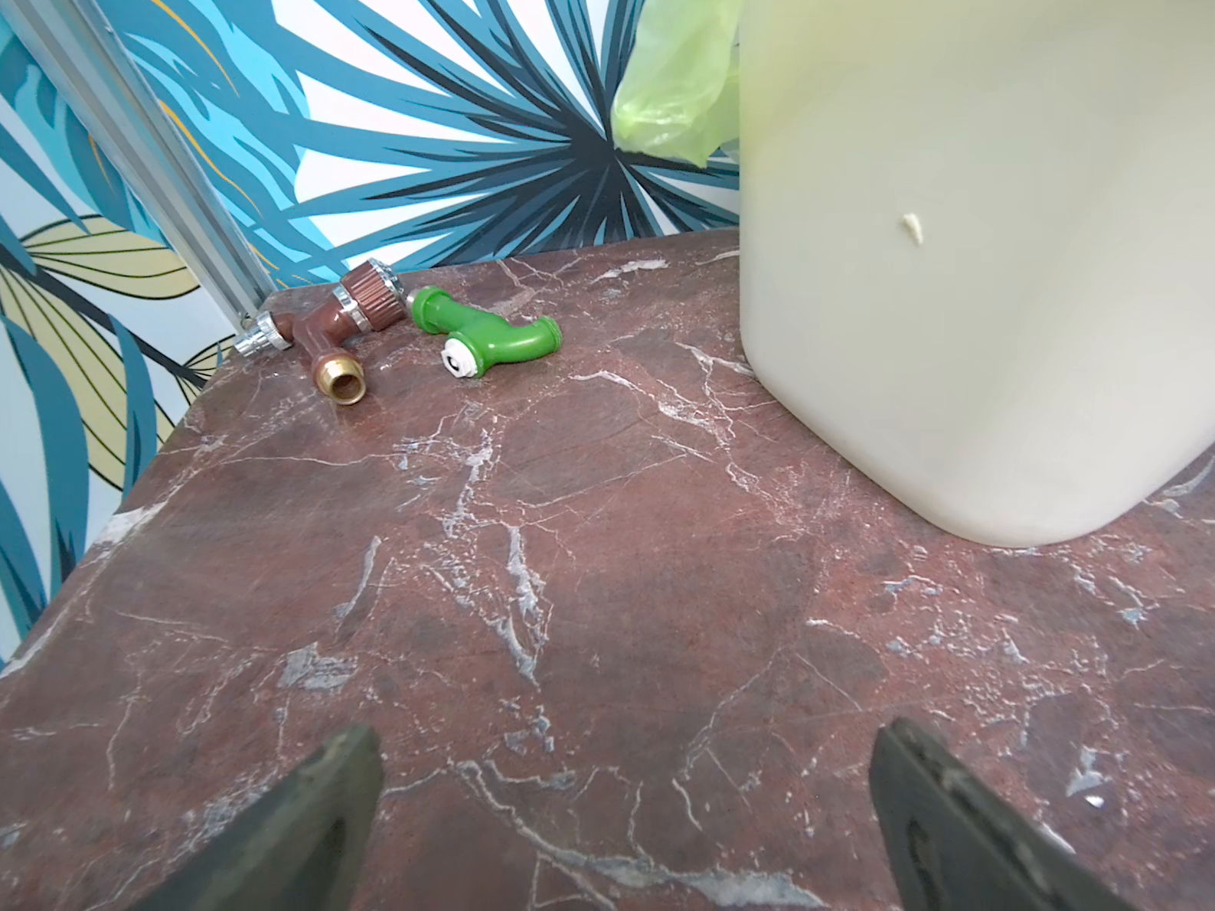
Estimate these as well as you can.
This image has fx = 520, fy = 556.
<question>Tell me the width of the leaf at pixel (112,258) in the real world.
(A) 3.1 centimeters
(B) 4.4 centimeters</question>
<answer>(B) 4.4 centimeters</answer>
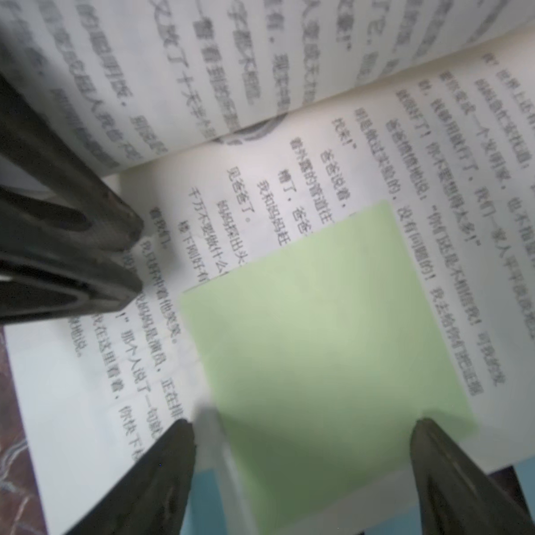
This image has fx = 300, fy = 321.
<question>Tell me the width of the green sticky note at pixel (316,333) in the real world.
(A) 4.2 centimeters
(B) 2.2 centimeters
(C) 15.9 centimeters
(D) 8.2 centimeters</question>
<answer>(D) 8.2 centimeters</answer>
